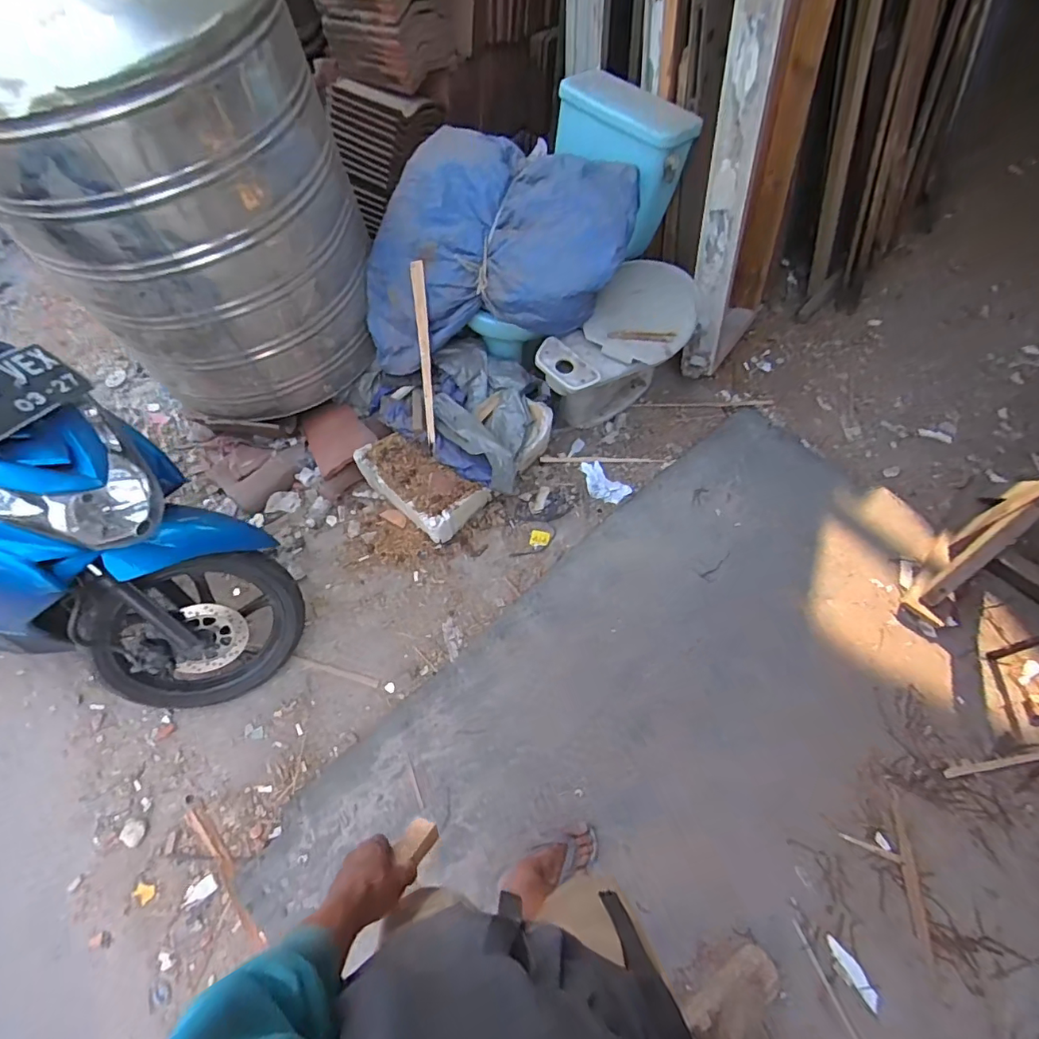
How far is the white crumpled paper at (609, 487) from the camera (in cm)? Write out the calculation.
Opposite edges: (581, 463), (626, 498)
True span ~ 19.5 cm
Span in the image = sqrt((626 - 581)**2 + (498 - 463)**2) = 57 px
Focal length ~ 510 px
Distance = focal length * true span / span in the image = 510 * 19.5 / 57 = 174.5 cm
